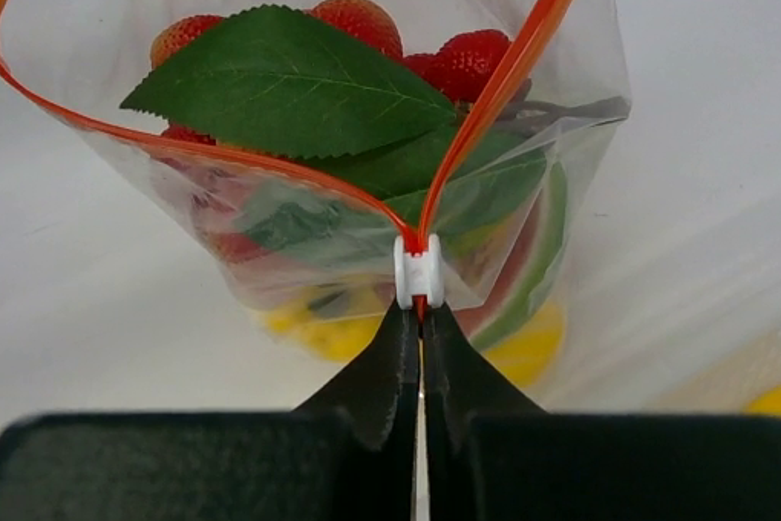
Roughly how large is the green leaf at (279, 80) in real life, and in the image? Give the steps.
Real size ~ 6.8 cm
Endpoints: (175, 55), (450, 123)
Size in the image = sqrt((450 - 175)**2 + (123 - 55)**2) = 283 px
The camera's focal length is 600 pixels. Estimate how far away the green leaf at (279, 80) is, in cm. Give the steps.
Distance from the camera = focal length * real size / size in the image = 600 * 6.8 / 283 = 14.4 cm
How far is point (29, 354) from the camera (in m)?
0.343
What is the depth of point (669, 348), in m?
0.330
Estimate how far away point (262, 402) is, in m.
0.323
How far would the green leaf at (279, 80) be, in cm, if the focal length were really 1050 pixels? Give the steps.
Distance from the camera = focal length * real size / size in the image = 1050 * 6.8 / 283 = 25.2 cm
